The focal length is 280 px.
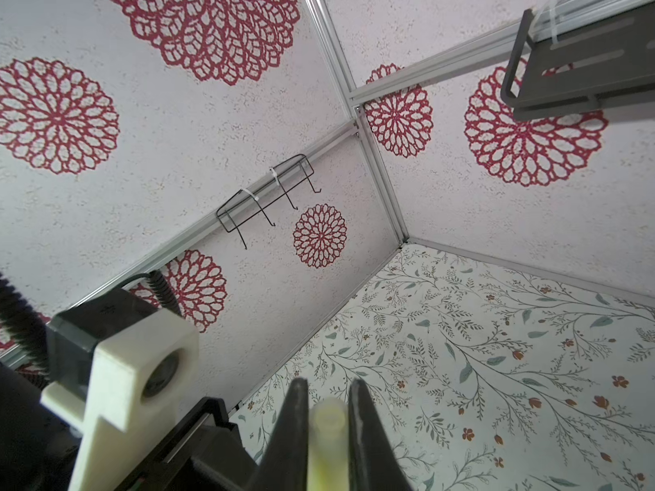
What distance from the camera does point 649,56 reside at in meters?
0.261

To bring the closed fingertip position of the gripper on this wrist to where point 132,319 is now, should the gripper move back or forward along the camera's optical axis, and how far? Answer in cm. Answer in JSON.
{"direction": "forward", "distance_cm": 1.8}

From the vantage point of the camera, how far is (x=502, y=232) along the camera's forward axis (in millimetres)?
608

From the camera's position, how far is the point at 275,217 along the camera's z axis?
2.260 feet

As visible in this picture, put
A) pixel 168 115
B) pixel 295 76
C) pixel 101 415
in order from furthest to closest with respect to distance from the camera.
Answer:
pixel 295 76
pixel 168 115
pixel 101 415

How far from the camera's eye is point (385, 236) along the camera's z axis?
0.889m

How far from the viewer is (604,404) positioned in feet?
1.200

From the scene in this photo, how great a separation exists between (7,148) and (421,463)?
2.608 feet

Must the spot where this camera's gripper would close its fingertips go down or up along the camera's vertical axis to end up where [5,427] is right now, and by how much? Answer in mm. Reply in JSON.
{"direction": "down", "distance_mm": 36}

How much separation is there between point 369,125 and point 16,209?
2.420ft

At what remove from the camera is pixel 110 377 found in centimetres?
9.8

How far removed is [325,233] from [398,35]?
45.5cm

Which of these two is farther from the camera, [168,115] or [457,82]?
[168,115]

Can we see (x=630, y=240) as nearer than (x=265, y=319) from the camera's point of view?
Yes

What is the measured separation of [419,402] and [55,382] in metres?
0.495

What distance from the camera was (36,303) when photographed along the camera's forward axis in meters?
0.500

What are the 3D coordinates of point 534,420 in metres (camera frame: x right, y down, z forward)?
(0.289, 0.229, 0.387)

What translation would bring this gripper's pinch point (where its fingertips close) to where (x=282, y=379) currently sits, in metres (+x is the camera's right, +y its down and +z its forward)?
(-0.106, 0.249, 0.567)

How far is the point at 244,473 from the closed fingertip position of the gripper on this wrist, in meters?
0.078

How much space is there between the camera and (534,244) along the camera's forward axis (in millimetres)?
566

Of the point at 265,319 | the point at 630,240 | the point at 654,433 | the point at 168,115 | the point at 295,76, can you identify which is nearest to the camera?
the point at 654,433

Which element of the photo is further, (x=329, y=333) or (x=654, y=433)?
(x=329, y=333)

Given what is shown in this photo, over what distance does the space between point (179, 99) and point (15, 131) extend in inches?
9.97

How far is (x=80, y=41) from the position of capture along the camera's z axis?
45.9cm

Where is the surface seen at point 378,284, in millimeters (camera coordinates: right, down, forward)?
(141, 99, 754)

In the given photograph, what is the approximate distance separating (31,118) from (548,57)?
0.773m

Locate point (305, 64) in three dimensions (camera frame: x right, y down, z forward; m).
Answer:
(-0.054, -0.413, 0.656)
